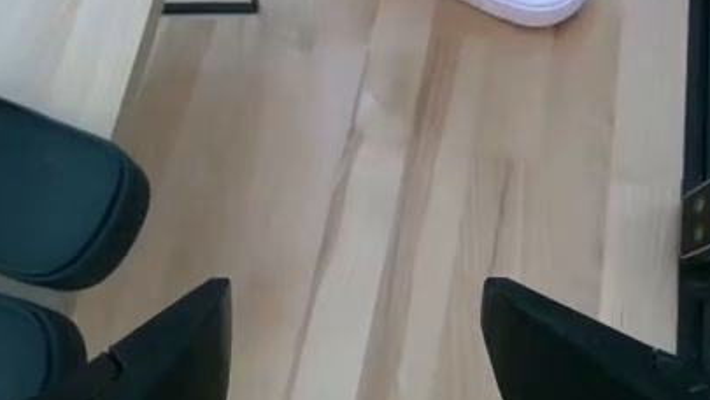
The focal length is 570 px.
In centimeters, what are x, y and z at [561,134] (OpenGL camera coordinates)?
(14.8, 4.7, -42.3)

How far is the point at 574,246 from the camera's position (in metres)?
0.393

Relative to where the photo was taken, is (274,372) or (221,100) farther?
(221,100)

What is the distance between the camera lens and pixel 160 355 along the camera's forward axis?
2.80 inches

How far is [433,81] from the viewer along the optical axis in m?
0.451

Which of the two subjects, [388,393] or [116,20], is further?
[388,393]

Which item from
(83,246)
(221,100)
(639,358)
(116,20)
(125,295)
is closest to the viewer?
(639,358)

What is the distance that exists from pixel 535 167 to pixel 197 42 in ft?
0.990

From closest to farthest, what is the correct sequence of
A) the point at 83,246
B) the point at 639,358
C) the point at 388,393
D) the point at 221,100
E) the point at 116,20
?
the point at 639,358, the point at 83,246, the point at 116,20, the point at 388,393, the point at 221,100

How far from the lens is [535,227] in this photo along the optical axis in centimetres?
40.0

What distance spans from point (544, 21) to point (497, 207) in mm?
152

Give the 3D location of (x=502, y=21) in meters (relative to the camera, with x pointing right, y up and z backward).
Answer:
(0.117, 0.143, -0.464)

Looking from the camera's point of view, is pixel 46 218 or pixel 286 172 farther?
pixel 286 172

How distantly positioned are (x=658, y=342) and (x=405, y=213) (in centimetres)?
17.7

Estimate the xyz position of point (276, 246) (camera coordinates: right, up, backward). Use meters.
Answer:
(-0.059, -0.034, -0.416)

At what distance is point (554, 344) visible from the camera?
8.3cm

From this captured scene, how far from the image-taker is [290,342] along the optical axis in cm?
39.0

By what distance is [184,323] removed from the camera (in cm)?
8.1

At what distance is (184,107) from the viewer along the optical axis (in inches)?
18.47

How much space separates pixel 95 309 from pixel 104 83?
192mm

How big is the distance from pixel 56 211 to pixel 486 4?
35.7 cm

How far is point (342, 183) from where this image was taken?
0.428 m

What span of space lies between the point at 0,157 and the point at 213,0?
0.297 meters
